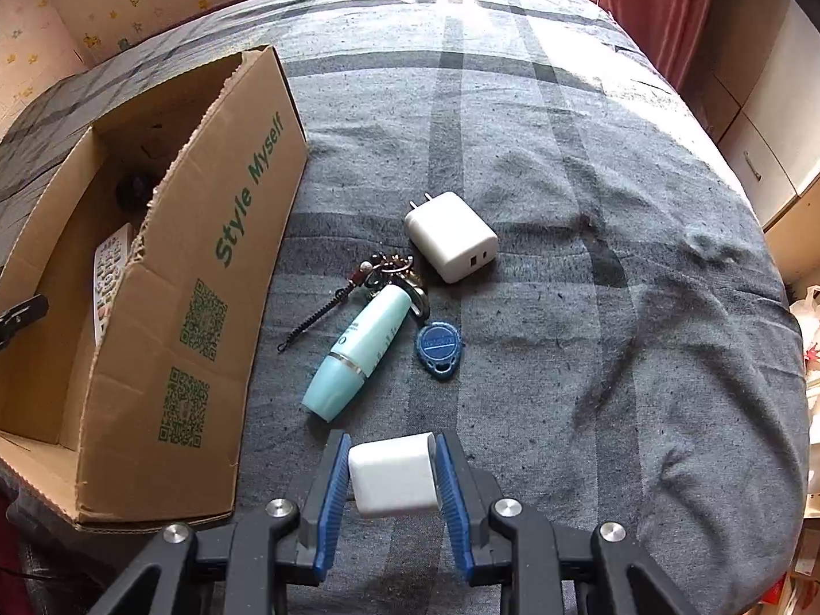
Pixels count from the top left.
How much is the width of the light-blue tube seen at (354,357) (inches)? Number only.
1.0
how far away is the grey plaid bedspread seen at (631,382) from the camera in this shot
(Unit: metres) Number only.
0.184
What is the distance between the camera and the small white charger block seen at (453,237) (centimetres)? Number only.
20.8
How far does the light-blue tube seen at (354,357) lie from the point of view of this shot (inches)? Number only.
7.5
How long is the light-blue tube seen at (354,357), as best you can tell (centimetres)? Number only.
8.7
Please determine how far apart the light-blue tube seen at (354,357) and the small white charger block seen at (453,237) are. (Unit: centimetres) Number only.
9.4
